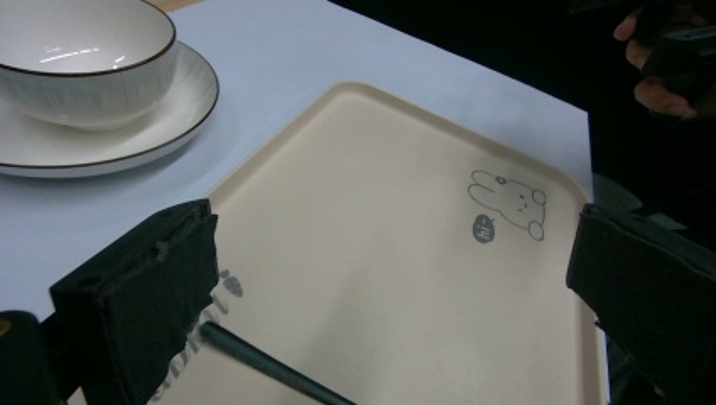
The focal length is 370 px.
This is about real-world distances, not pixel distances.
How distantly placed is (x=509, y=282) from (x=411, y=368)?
10.3cm

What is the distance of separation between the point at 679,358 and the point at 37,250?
0.269 m

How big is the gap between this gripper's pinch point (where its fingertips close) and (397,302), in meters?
0.128

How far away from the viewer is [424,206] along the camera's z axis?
29.3 centimetres

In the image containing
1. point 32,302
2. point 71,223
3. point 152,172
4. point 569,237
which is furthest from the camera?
point 569,237

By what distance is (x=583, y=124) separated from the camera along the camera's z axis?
0.465m

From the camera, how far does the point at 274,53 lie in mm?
407

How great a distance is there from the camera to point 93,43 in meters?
0.265

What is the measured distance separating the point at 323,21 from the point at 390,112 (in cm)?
21.1

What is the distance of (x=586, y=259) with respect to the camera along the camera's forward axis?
82 millimetres

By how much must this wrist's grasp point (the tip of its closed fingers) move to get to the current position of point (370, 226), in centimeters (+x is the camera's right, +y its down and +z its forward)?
(-0.1, 1.0, 15.2)

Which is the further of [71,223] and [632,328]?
[71,223]

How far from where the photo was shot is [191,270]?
0.257ft

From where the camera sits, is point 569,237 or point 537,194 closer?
point 569,237

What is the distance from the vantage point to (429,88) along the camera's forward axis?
1.423 ft

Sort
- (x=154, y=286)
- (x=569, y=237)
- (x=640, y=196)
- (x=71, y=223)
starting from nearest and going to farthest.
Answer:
(x=154, y=286) < (x=71, y=223) < (x=569, y=237) < (x=640, y=196)

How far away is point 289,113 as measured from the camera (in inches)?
13.32

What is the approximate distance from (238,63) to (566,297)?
36.4cm

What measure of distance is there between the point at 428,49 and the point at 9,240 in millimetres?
482

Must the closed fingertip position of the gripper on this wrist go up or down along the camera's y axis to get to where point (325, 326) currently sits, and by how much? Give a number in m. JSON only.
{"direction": "down", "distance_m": 0.062}

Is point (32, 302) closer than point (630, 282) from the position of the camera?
No

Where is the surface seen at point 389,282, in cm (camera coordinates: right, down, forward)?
(2.0, 5.2, 23.8)

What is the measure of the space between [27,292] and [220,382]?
0.359 ft

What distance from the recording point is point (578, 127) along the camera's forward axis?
45.7 centimetres

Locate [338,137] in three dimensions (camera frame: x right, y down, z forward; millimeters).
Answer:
(-17, -58, 326)

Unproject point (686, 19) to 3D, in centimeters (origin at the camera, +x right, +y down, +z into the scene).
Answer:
(23.4, -13.1, 26.1)

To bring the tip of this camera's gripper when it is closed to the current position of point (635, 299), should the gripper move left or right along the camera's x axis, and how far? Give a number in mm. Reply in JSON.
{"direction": "right", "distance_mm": 45}
